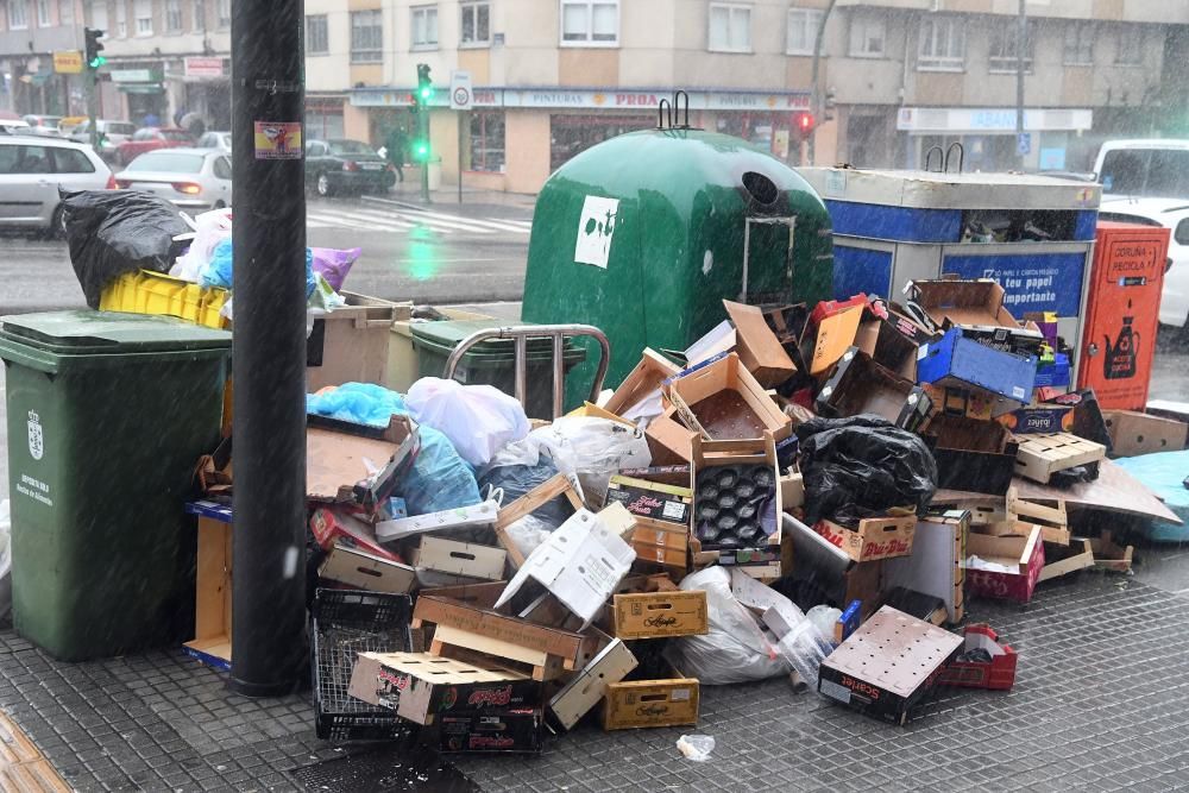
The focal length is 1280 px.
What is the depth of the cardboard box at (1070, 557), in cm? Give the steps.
Endpoints: (1039, 574), (1094, 561)
Actual size ≈ 27.7 cm
Size in the image = √((1094 − 1039)² + (574 − 561)²) = 57 px
Depth = focal length × actual size ÷ size in the image = 1280 × 27.7 ÷ 57 = 622.0 cm
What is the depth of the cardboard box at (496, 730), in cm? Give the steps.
Endpoints: (437, 729), (543, 729)
Actual size ≈ 34.9 cm
Size in the image = 543 − 437 = 106 px
Depth = focal length × actual size ÷ size in the image = 1280 × 34.9 ÷ 106 = 421.4 cm
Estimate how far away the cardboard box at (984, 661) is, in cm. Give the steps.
Endpoints: (942, 674), (1016, 674)
Actual size ≈ 28.4 cm
Size in the image = 1016 − 942 = 74 px
Depth = focal length × actual size ÷ size in the image = 1280 × 28.4 ÷ 74 = 491.2 cm
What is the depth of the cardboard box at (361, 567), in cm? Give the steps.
Endpoints: (323, 560), (415, 587)
Actual size ≈ 35.9 cm
Size in the image = √((415 − 323)² + (587 − 560)²) = 96 px
Depth = focal length × actual size ÷ size in the image = 1280 × 35.9 ÷ 96 = 478.7 cm
